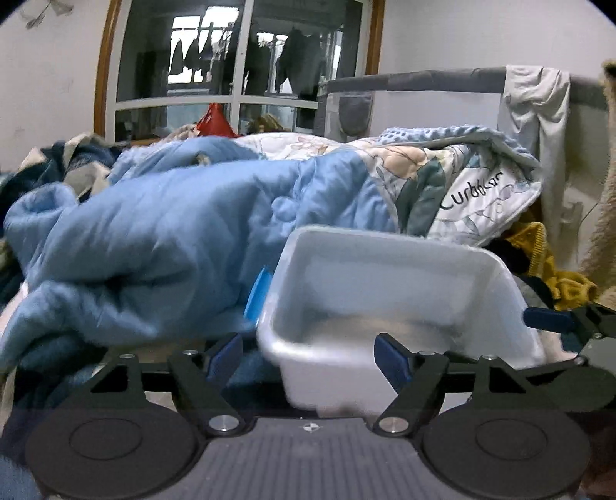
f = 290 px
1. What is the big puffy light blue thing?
It is a padded piece of bedding or fabric, like a comforter.
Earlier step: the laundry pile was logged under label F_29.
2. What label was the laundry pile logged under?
The laundry pile was logged under label F_29.
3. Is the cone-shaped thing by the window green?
No, it's red.
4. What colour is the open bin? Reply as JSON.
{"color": "white"}
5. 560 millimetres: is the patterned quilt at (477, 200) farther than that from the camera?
Nope.
